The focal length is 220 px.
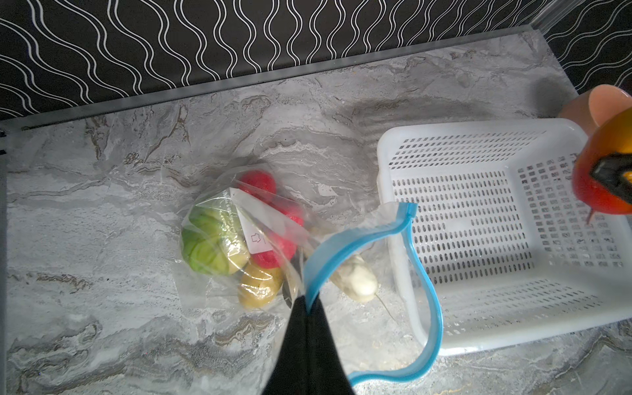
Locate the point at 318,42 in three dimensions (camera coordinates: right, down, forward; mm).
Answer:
(17, -261, 436)

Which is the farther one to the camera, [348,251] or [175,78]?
[175,78]

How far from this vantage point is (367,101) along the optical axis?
0.44m

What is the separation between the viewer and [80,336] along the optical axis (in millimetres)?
294

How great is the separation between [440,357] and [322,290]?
20.5 cm

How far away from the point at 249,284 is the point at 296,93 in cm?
32.2

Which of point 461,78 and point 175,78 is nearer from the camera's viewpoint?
point 175,78

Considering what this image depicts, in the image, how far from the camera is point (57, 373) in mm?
283

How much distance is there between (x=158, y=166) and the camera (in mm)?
362

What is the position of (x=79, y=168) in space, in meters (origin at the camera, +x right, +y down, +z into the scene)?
(-0.362, -0.023, 0.346)

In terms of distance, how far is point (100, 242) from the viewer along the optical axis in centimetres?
32.5

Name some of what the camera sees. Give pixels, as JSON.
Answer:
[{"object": "flimsy bag", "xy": [219, 191]}]

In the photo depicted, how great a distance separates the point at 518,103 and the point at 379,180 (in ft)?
1.45

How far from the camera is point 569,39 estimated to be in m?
0.55

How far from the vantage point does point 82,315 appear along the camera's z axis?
11.82 inches

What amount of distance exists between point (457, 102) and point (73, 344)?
74.0 cm

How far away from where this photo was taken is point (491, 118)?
466 mm
